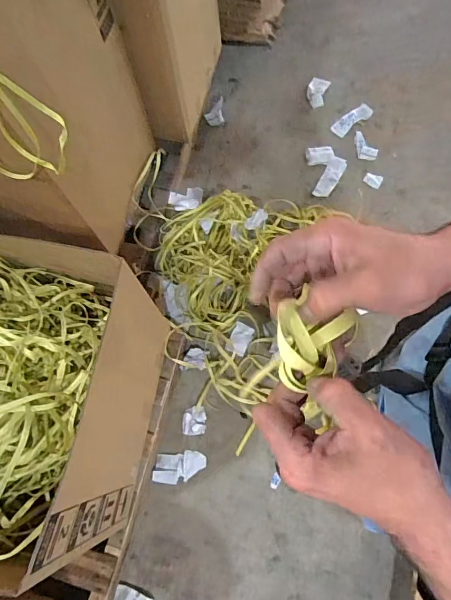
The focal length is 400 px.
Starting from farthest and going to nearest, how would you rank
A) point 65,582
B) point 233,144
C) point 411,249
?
point 233,144 → point 65,582 → point 411,249

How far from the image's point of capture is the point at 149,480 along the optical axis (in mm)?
1231

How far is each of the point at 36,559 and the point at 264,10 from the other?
2.263 m

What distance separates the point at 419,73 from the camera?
185.5 centimetres

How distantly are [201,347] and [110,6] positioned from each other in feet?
3.419

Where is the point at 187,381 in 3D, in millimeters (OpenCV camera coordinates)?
(-135, 294, 1427)

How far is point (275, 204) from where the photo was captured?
1.595 m

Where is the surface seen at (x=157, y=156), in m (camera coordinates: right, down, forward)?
(-0.271, -0.569, 1.579)

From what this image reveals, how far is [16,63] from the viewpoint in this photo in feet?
2.879

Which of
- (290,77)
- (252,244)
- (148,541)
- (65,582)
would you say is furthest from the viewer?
(290,77)

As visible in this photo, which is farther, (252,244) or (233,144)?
(233,144)

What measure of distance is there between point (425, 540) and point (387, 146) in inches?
69.61

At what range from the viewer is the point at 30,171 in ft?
3.078

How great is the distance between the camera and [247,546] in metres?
1.234

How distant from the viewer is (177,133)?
5.314 ft

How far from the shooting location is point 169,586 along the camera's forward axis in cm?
120.3

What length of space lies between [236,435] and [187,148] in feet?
3.800

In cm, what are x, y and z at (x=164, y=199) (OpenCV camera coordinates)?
(-23.5, -38.7, 153.2)

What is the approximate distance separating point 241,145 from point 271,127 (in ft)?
0.593

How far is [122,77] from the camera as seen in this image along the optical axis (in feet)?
4.112

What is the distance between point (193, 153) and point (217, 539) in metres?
1.442

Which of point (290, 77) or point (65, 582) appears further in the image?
point (290, 77)

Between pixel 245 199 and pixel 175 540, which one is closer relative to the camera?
pixel 175 540
